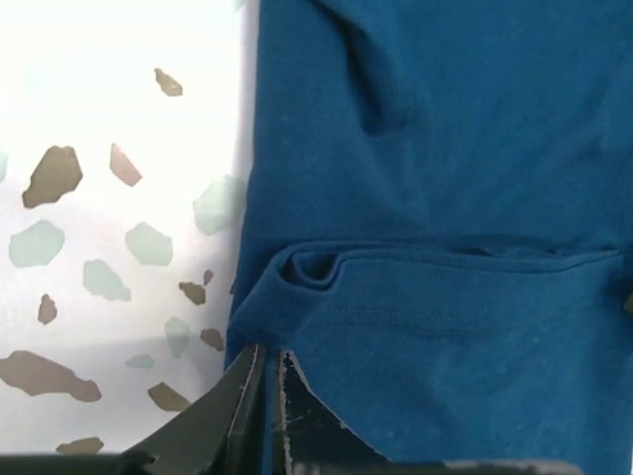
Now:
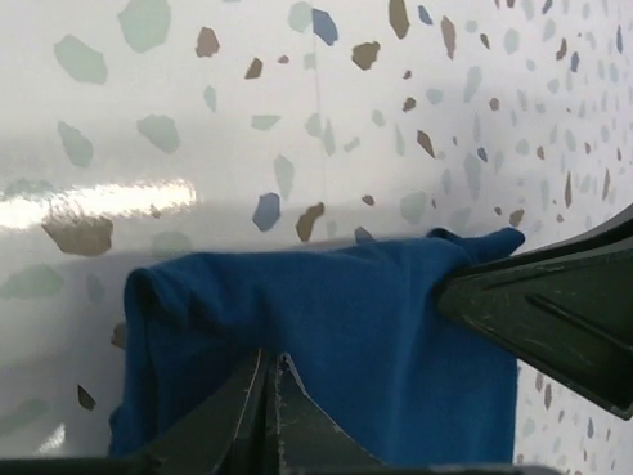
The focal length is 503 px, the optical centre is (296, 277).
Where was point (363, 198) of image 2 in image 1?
out of view
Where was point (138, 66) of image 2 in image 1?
out of view
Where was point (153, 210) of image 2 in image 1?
out of view
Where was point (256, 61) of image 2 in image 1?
out of view
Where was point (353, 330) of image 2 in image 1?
out of view
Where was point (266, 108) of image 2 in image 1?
out of view
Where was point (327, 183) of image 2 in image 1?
out of view
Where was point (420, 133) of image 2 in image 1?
out of view
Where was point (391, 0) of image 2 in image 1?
out of view
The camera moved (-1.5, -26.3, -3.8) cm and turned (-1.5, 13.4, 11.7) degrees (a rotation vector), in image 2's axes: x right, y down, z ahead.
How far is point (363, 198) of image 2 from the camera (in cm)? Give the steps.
In image 1: out of view, so can't triangulate
Depth ≈ 22.9 cm
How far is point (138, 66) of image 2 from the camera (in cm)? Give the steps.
In image 1: out of view, so can't triangulate
Depth ≈ 15.8 cm
